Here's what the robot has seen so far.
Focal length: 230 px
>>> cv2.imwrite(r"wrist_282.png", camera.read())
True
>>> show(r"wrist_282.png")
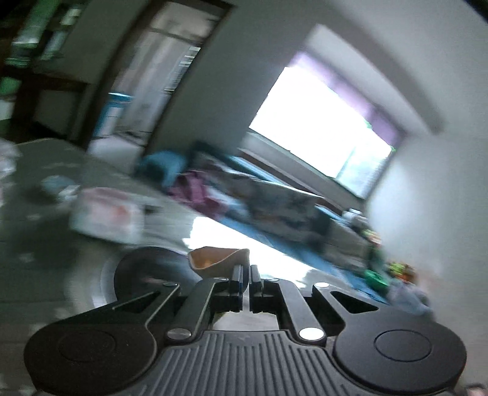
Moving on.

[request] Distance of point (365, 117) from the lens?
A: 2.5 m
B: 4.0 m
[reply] A
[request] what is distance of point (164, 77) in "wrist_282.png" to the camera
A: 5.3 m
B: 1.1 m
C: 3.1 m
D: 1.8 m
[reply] C
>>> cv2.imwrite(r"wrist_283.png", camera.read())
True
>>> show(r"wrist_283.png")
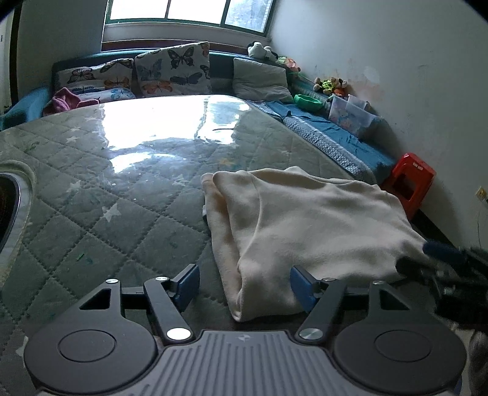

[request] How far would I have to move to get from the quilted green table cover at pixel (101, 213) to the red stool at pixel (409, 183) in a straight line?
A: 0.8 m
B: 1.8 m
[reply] B
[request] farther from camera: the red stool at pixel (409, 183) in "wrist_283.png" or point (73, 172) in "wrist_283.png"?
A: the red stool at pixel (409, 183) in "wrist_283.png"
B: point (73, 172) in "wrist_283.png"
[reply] A
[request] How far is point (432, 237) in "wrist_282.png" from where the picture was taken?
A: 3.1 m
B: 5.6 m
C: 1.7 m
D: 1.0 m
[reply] C
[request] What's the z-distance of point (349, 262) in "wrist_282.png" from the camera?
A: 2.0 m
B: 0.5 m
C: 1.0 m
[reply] A
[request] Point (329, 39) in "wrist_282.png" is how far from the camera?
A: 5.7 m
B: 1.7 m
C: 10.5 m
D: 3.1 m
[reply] B
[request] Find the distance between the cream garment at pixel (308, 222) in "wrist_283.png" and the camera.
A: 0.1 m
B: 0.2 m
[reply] B
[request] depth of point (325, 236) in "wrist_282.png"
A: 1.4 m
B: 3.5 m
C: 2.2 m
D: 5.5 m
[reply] C
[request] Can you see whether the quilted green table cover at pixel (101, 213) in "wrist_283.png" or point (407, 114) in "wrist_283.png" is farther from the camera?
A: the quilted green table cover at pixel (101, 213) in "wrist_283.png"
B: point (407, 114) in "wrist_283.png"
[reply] B
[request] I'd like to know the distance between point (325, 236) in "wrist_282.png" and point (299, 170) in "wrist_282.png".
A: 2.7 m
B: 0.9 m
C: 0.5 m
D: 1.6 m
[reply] B
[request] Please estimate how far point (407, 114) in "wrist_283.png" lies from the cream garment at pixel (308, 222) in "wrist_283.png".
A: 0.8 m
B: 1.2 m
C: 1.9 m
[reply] C
